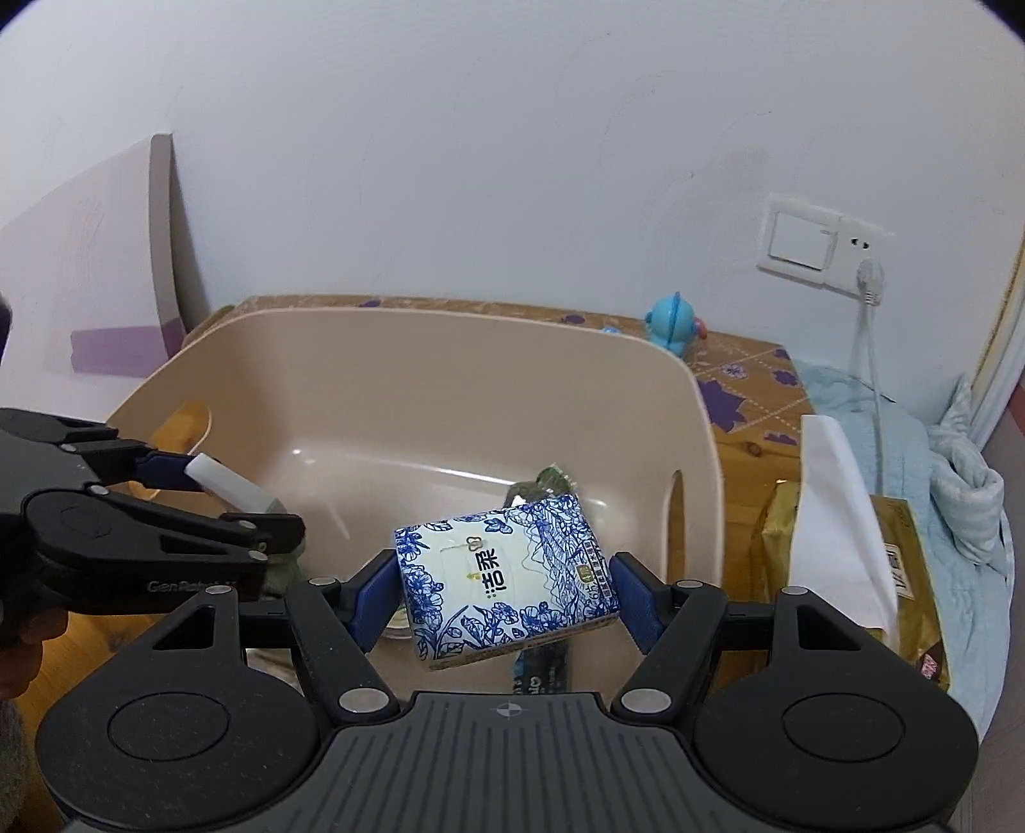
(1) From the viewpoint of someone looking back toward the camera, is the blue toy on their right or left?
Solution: left
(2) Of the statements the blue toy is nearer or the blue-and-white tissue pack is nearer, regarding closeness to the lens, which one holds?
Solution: the blue-and-white tissue pack is nearer
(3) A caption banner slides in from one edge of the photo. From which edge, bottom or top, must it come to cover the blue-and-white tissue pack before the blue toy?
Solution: bottom
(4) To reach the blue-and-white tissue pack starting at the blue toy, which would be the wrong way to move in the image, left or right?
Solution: right
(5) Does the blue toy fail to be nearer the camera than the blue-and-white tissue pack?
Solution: yes
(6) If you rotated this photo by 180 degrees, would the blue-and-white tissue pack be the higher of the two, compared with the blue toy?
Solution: yes
